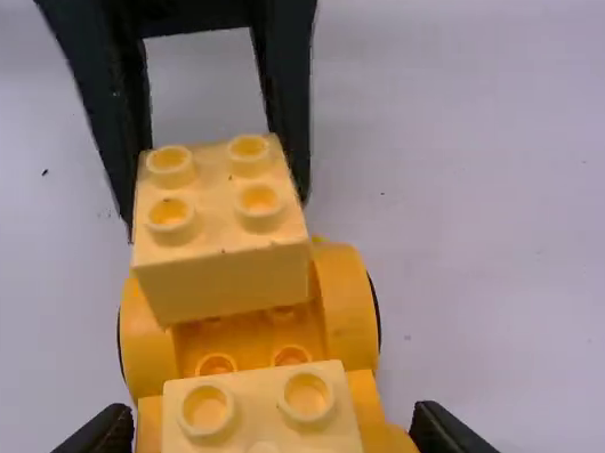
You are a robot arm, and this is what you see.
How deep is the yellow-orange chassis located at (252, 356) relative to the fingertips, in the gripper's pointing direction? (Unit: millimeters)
About 9 mm.
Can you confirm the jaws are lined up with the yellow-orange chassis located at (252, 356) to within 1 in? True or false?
True
